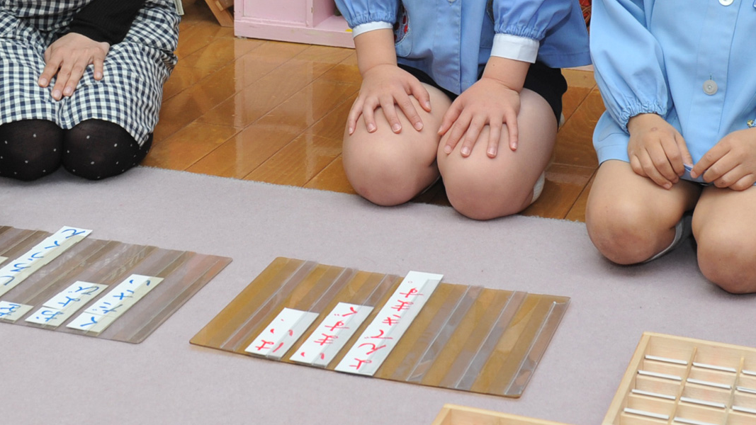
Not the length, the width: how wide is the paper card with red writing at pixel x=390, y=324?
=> Approximately 0.04 meters
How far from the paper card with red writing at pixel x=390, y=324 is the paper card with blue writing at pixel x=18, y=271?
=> Approximately 0.47 meters
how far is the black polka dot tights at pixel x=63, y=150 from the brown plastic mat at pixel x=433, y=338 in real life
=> Approximately 0.69 meters
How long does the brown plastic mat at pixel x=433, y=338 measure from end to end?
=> Approximately 0.36 meters
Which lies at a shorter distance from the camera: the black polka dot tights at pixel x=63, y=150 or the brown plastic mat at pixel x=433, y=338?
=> The brown plastic mat
